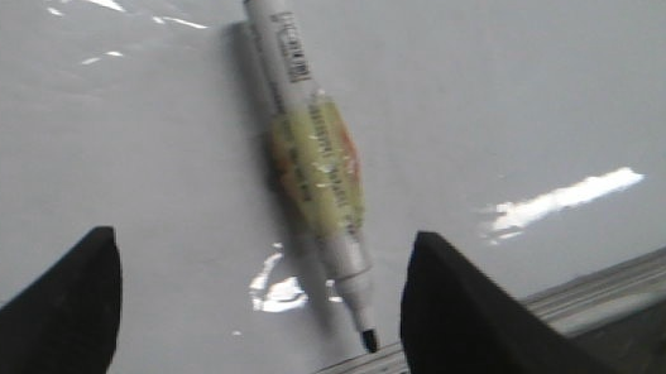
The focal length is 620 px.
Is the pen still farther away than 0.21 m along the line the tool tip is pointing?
nope

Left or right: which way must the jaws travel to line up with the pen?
Right, as far as I can tell.

